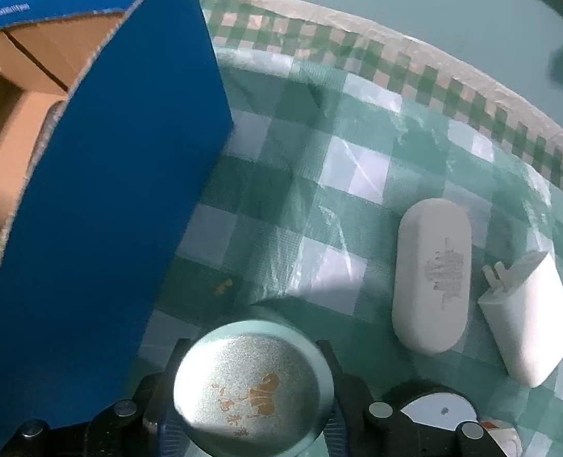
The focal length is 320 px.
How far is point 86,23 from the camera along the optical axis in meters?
0.098

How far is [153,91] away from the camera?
0.285ft

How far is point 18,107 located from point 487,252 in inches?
14.04

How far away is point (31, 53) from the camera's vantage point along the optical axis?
129 millimetres

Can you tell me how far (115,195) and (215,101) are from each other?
0.236 ft

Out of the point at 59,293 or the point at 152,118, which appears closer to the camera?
the point at 59,293

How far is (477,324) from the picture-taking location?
153mm

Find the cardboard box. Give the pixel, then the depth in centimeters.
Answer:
[99, 223], 8.4 centimeters

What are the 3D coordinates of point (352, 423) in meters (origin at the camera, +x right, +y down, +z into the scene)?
(0.020, 0.050, 0.071)

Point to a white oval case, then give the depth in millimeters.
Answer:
(432, 275), 133 millimeters

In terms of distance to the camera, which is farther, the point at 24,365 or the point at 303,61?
the point at 303,61

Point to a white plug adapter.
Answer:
(528, 312)

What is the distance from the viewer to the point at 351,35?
573 millimetres

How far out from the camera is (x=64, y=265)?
0.236ft

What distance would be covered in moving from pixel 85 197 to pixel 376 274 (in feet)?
0.447

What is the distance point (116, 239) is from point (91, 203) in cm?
2.3

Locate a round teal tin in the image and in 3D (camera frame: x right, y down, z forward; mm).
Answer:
(254, 392), at (-7, 45, 80)

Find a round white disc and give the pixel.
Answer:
(435, 405)

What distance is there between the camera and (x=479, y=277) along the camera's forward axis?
0.159m

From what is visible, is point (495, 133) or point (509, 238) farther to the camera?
point (495, 133)

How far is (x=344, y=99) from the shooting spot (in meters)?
0.179

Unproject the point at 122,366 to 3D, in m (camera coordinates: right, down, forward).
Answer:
(-0.079, 0.067, 0.134)
